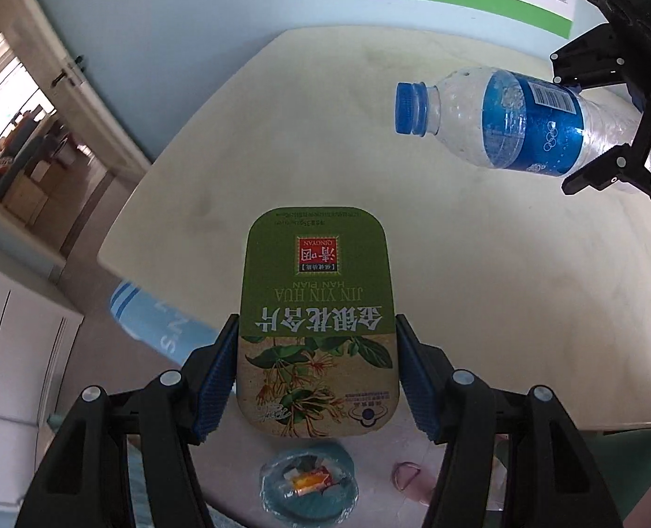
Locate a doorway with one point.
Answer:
[12, 117]

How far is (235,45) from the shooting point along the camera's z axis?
2.099ft

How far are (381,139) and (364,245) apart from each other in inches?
9.59

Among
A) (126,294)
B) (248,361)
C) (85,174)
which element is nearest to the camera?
(248,361)

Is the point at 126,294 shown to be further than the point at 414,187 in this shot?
Yes

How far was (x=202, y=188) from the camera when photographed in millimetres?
315

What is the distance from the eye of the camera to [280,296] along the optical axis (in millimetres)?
103

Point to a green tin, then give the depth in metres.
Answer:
(318,317), 0.100 metres

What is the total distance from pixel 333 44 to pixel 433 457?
1138mm

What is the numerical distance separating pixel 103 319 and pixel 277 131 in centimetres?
140.3

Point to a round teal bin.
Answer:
(310, 488)

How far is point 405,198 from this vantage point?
0.266m

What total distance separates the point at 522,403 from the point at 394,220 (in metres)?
0.211

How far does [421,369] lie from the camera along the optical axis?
8.2 cm

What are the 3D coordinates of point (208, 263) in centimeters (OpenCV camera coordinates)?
(-11.5, 0.0, 26.7)

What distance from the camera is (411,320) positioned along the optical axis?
21.6 cm

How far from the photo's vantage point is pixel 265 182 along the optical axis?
30.2 cm

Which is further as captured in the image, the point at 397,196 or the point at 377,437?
the point at 377,437

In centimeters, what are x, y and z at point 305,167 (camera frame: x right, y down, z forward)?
(-2.1, -10.5, 30.3)

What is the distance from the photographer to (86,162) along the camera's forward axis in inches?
77.79
